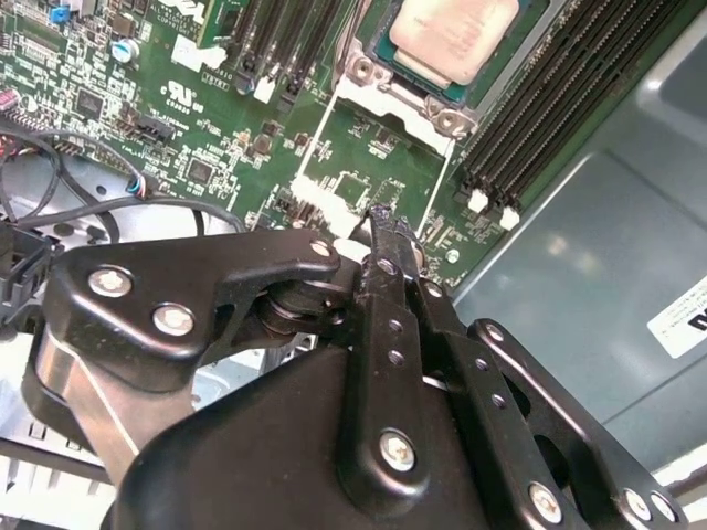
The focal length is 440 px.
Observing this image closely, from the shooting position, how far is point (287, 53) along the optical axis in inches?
7.57

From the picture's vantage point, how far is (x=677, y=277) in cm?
14.7

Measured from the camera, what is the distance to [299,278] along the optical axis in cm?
10.5

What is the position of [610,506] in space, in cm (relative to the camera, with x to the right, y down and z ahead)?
(4.7, 4.4, 7.9)

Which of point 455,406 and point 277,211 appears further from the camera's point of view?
point 277,211

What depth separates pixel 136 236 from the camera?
271 millimetres

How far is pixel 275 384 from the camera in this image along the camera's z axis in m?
0.071

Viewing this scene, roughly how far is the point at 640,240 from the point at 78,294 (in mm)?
183

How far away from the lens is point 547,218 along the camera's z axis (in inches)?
8.78

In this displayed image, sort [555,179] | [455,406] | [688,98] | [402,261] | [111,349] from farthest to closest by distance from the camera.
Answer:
[555,179]
[688,98]
[402,261]
[455,406]
[111,349]

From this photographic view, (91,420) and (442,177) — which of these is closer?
(91,420)

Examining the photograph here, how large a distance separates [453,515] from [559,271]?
162 mm

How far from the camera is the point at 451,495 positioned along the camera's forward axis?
2.64 inches

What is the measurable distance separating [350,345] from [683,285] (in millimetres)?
124

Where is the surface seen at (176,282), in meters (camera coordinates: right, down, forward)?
(-0.031, 0.003, 0.077)

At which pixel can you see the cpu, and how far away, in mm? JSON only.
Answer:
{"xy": [453, 39], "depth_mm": 183}

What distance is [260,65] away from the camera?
0.625 feet

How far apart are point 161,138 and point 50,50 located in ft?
0.191
